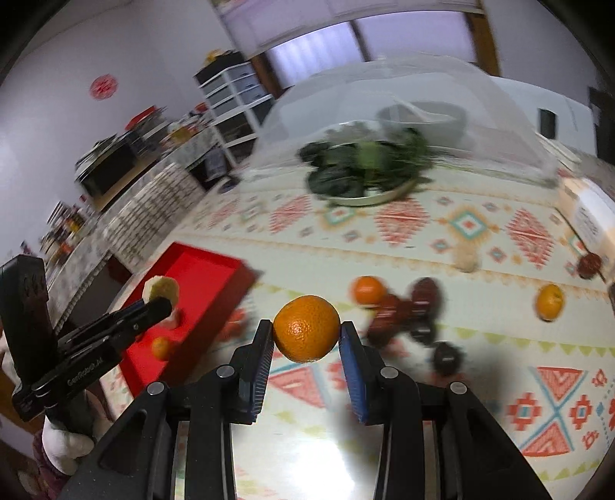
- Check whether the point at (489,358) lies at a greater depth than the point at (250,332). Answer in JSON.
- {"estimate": false}
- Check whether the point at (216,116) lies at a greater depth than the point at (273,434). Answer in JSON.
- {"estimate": true}
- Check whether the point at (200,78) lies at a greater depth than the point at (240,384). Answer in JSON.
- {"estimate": true}
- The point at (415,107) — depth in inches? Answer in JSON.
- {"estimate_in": 14.0}
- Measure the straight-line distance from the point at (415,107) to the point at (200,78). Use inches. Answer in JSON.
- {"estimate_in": 59.5}
